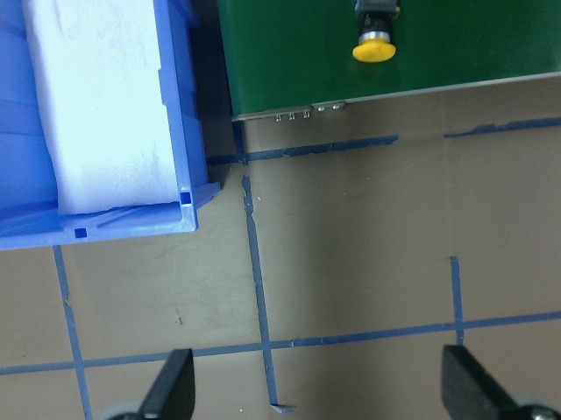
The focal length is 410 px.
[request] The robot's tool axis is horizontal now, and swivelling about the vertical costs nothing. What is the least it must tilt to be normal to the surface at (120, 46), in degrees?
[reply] 89°
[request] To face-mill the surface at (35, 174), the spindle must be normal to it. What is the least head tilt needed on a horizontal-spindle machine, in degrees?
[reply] 7°
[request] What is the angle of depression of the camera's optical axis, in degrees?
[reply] 83°
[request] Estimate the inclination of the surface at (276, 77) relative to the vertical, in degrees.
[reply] 88°
